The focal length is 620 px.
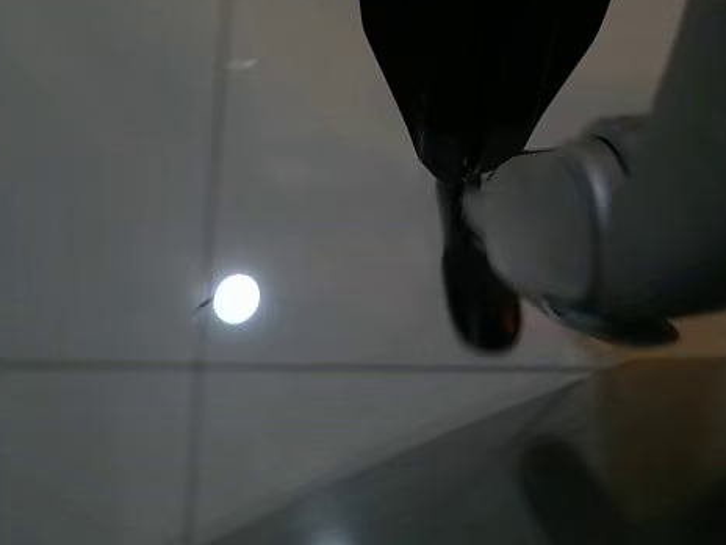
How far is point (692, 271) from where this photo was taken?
183mm

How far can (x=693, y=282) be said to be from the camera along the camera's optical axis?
188 millimetres

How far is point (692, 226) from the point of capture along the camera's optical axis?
0.558ft

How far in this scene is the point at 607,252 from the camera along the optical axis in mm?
233

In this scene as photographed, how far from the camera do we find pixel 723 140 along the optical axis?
14.4 centimetres

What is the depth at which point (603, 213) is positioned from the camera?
23.3 cm

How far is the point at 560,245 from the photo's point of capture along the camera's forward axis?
27.0 cm

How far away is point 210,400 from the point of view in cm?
62.0

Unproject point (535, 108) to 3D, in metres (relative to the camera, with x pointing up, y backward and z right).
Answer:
(0.021, -0.076, 0.022)

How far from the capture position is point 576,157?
0.833 ft
